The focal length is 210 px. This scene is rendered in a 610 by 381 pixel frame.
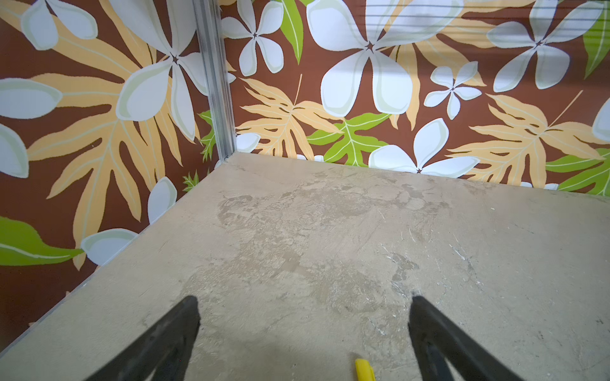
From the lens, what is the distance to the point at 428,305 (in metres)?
0.085

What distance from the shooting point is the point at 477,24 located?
1.181ft

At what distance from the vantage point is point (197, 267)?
0.255 m

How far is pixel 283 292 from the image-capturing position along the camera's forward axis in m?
0.232

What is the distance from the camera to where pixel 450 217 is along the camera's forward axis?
343 millimetres

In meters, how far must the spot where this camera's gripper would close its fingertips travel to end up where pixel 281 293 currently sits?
0.150

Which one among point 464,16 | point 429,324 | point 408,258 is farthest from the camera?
point 464,16

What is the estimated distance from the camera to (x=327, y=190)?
398 millimetres

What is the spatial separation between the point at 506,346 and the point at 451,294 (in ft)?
0.174

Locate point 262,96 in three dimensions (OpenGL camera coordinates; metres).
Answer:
(-0.095, 0.198, -0.494)

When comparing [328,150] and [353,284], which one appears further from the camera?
[328,150]

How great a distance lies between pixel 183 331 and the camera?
0.271 feet

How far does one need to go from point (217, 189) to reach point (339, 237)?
9.30 inches

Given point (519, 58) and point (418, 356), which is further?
point (519, 58)

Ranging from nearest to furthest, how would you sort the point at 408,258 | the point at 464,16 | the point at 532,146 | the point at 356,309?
the point at 356,309 → the point at 408,258 → the point at 464,16 → the point at 532,146

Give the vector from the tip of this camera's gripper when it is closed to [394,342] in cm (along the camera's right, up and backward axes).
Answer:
(8.4, -8.1, -10.2)

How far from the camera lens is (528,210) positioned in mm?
366

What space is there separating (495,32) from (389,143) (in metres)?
0.235

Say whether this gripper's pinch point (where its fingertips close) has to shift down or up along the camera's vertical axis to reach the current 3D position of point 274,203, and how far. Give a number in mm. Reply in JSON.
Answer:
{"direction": "up", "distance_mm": 27}

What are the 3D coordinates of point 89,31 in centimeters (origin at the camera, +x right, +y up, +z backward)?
(-25.1, 17.2, -25.0)

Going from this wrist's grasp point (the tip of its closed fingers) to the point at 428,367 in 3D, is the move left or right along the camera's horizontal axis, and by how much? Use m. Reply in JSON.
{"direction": "right", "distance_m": 0.048}

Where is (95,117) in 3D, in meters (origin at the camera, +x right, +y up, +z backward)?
(-0.261, 0.083, -0.268)

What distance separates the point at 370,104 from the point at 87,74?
44.9 cm

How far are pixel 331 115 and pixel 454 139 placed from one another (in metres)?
0.264

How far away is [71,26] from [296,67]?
0.330 metres

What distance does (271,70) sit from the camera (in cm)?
46.2
